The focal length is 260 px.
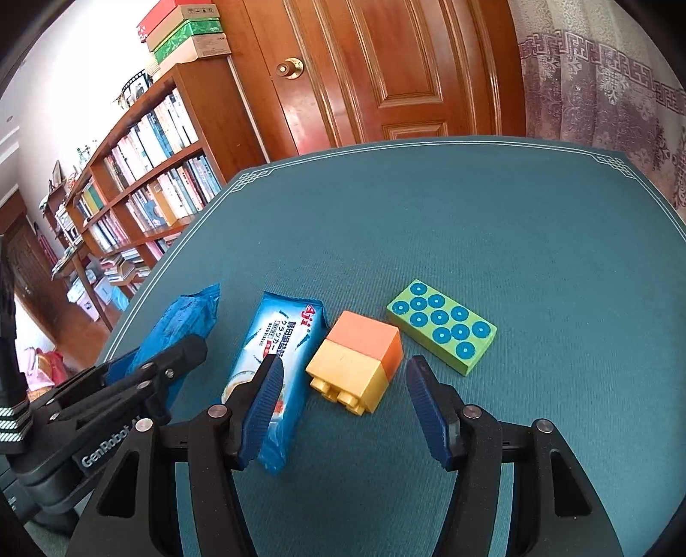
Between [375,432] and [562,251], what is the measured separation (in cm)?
19.0

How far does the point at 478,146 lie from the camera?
29.9cm

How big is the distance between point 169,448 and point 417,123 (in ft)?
2.696

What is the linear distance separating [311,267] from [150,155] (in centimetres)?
99.9

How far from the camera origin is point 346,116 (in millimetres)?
657

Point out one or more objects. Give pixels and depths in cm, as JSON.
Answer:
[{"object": "dark blue packet", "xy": [180, 326], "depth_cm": 14.3}, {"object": "cracker packet", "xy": [299, 357], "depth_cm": 13.8}, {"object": "table", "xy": [472, 223], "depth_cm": 20.1}, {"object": "whole green block", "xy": [442, 330], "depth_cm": 13.2}]

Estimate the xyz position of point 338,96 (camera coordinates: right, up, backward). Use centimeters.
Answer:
(-1.5, 55.9, -61.4)

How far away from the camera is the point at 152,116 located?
0.584 m

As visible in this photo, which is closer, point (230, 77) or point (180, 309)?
point (180, 309)

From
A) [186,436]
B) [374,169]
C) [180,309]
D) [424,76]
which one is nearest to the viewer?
[186,436]

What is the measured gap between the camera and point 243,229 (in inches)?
11.94

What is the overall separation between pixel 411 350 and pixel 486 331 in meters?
0.045

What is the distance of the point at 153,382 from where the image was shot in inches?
3.49

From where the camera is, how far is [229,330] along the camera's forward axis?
19.6 centimetres

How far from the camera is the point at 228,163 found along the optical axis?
66.1cm

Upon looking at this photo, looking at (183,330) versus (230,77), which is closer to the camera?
(183,330)

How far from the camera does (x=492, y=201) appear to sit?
0.698 feet

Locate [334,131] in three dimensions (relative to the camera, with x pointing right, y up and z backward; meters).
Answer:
(-0.030, 0.483, -0.703)
